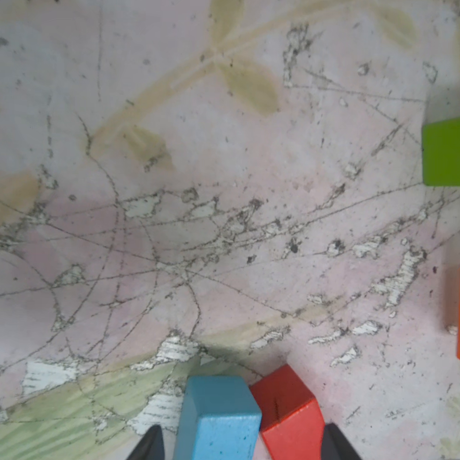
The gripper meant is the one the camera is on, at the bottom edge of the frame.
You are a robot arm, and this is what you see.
What depth would a depth sensor at the camera report for the red block seen at 284,398? Answer: 14.7 cm
What depth would a depth sensor at the camera report for the blue block seen at 220,421? Answer: 12.8 cm
How far do the fingertips need to slide left or right to match up with the blue block seen at 220,421? Answer: left 1.0 cm
Horizontal alignment with the red block seen at 284,398 requires moving which way, left or right? Answer: right
